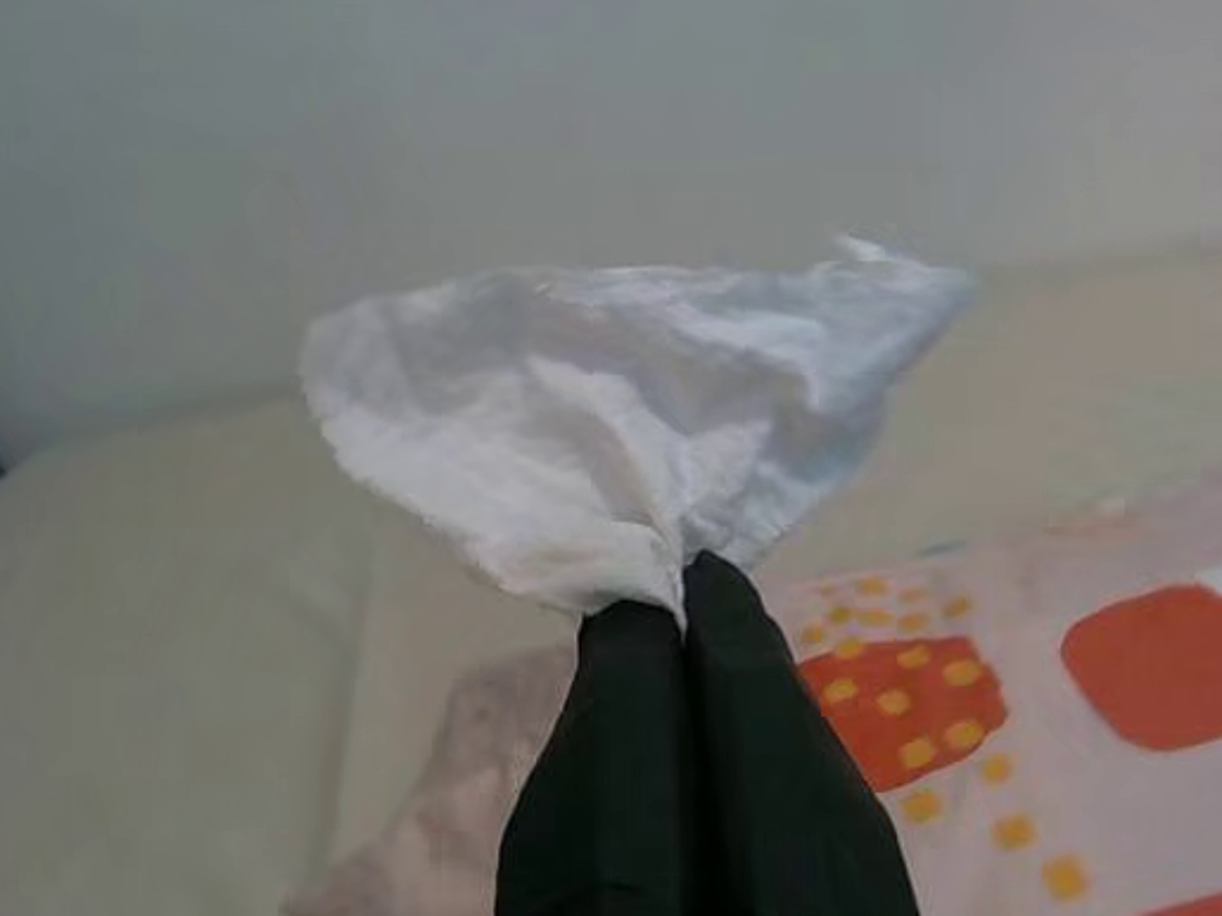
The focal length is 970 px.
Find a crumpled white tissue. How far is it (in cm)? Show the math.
Pixel: (608, 428)
Edge pixels: (339, 464), (882, 415)
Size in pixels = sqrt((882 - 339)**2 + (464 - 415)**2) = 545 px
Physical size ~ 6.7 cm
Depth = focal length * physical size / size in pixels = 970 * 6.7 / 545 = 11.9 cm
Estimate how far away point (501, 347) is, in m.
0.119
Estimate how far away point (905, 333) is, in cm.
12.0
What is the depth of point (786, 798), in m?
0.066
